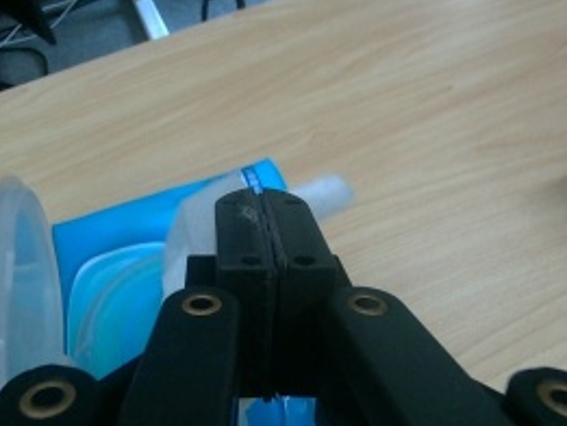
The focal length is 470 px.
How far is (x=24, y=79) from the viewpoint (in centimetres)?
146.1

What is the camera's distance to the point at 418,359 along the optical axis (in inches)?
2.52

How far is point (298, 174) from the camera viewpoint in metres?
0.307

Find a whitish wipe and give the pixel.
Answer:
(322, 192)

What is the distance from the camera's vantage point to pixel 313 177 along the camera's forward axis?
305 mm

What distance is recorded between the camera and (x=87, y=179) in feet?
1.034

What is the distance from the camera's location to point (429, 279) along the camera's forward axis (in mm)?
256

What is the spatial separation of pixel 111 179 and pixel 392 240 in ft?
0.612

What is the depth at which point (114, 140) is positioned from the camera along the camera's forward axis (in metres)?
0.339

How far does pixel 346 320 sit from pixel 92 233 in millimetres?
159

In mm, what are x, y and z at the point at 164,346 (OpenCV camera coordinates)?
(-16, 18, 62)

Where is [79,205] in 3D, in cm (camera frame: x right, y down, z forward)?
(-13.7, -0.5, 30.1)

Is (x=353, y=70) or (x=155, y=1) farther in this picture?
(x=155, y=1)

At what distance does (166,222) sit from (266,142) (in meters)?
0.144

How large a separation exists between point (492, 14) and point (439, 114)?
131 millimetres

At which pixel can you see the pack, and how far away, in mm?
(111, 246), 194 mm

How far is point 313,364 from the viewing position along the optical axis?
0.085 m

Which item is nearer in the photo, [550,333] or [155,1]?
[550,333]
